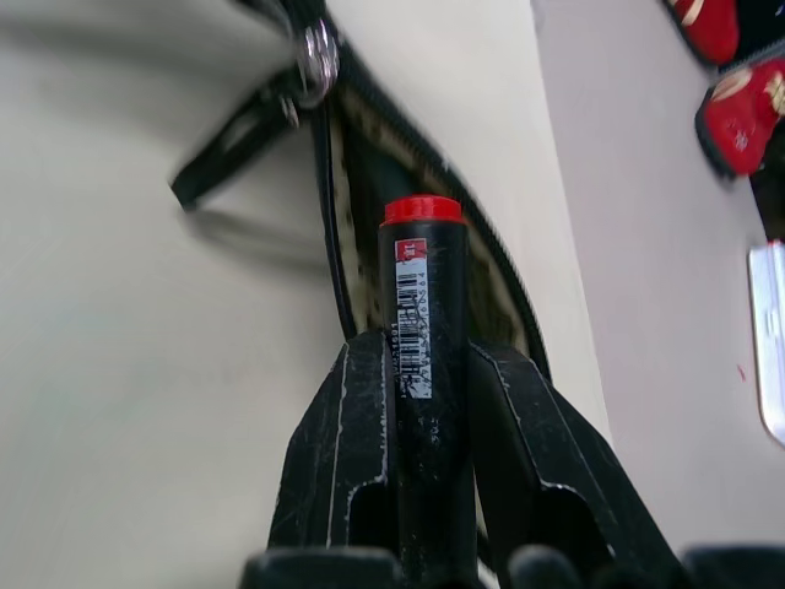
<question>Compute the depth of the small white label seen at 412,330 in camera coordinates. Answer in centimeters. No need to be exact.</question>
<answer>approx. 9 centimeters</answer>
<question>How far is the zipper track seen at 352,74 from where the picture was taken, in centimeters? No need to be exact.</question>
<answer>approx. 12 centimeters</answer>
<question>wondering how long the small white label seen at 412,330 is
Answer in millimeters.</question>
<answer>approx. 30 millimeters</answer>
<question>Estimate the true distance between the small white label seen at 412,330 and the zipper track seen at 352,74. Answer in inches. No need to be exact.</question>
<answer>approx. 3 inches</answer>
